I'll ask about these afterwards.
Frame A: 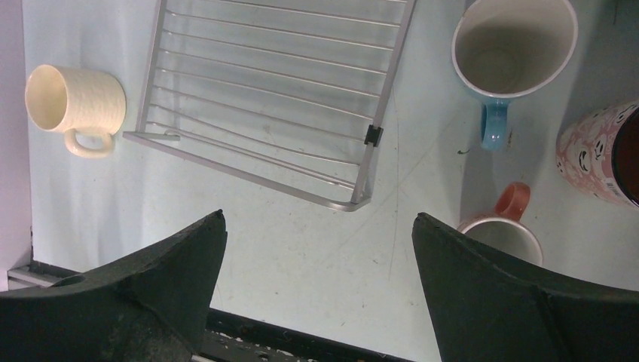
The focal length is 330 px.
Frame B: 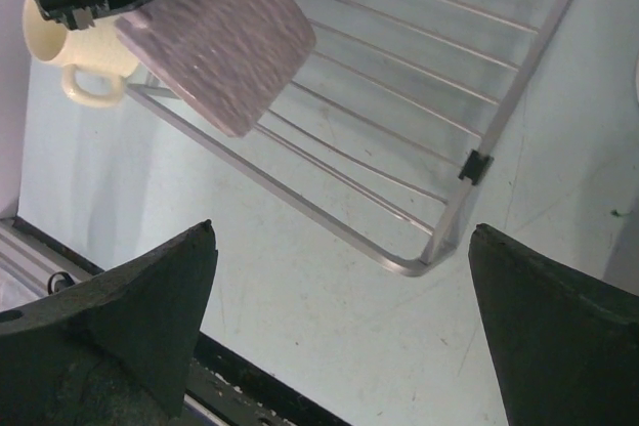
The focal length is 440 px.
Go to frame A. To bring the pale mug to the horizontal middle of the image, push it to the left.
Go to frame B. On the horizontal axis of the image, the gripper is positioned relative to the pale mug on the right.
